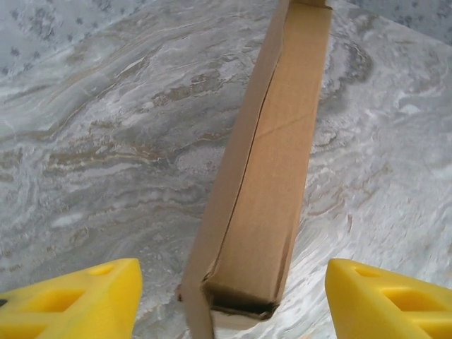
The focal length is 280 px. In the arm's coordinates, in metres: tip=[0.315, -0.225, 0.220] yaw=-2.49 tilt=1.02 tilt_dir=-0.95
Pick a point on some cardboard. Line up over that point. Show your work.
Cardboard: pixel (231, 286)
Spot straight below the gripper: (228, 295)
Error right in the picture ~ 0.001 m
Error up in the picture ~ 0.004 m
Picture right, in the arm's axes = (cos(yaw), sin(yaw)) = (cos(-2.49), sin(-2.49)) = (-0.795, -0.606)
Picture up, in the arm's axes = (-sin(yaw), cos(yaw)) = (0.606, -0.795)
Move = error right * picture right + error up * picture up = 0.001 * (-0.795, -0.606) + 0.004 * (0.606, -0.795) = (0.002, -0.004) m
Goal = tip + move = (0.315, -0.225) + (0.002, -0.004) = (0.317, -0.229) m
Distance to move = sqrt(0.002**2 + (-0.004)**2) = 0.004 m
Lined up before the move (within 0.02 m)? 0.004 < 0.02, so yes
